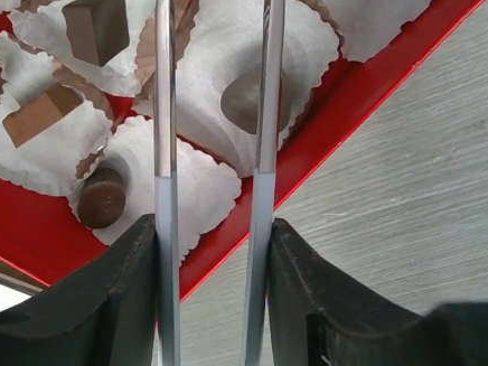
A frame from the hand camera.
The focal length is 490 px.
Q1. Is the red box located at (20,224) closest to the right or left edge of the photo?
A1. left

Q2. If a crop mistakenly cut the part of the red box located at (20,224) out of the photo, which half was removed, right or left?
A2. left

